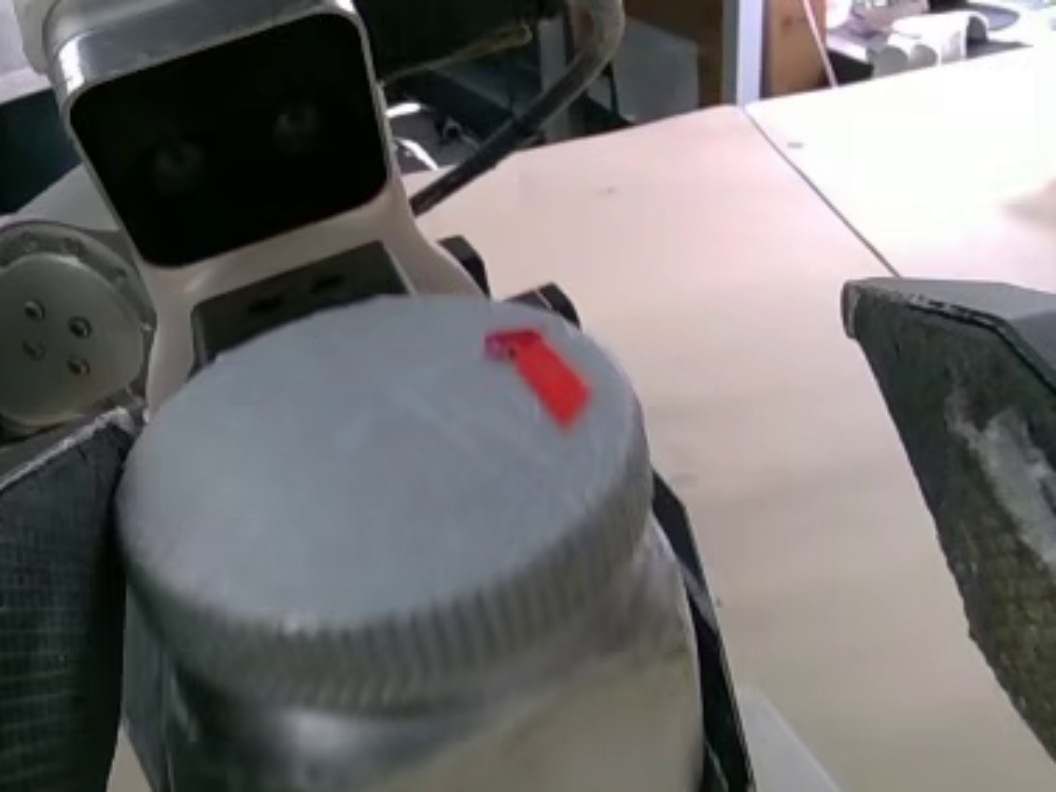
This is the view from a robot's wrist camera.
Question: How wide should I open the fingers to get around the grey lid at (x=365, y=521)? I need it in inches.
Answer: 1.7 in, roughly.

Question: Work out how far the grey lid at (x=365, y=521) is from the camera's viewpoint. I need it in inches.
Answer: Approximately 3.5 in.

